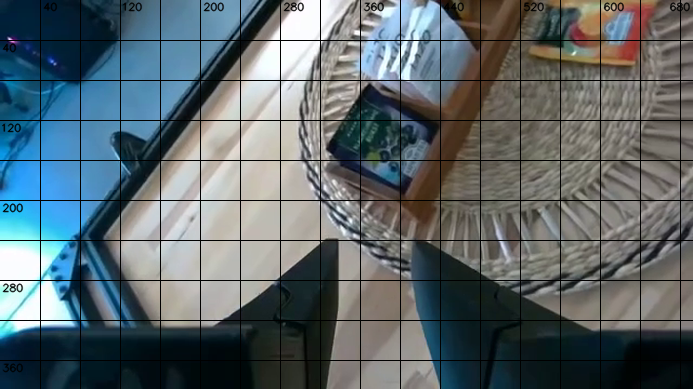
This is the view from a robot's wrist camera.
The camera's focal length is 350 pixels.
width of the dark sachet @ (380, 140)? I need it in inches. 2.8 in
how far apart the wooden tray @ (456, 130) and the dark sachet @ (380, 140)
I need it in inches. 2.5 in
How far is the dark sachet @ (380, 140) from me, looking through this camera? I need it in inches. 11.2 in
